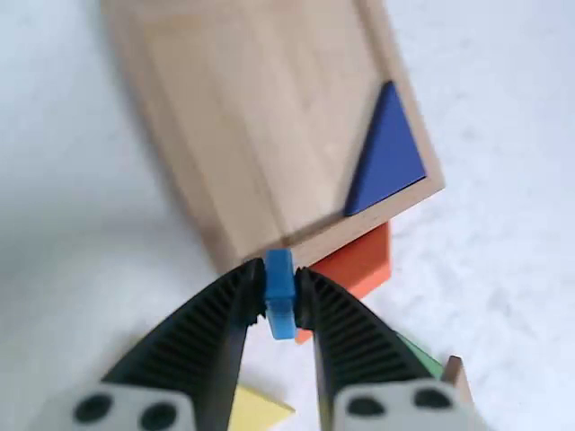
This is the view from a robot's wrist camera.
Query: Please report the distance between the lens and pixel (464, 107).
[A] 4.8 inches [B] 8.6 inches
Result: B
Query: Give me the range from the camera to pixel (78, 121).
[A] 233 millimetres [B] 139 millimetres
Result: B
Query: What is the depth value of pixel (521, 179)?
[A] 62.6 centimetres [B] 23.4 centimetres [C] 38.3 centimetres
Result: B
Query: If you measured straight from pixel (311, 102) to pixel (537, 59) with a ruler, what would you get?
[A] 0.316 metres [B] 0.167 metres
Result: B
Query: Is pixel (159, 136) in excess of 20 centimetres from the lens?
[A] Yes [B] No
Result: B
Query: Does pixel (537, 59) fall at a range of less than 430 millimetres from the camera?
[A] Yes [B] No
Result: A
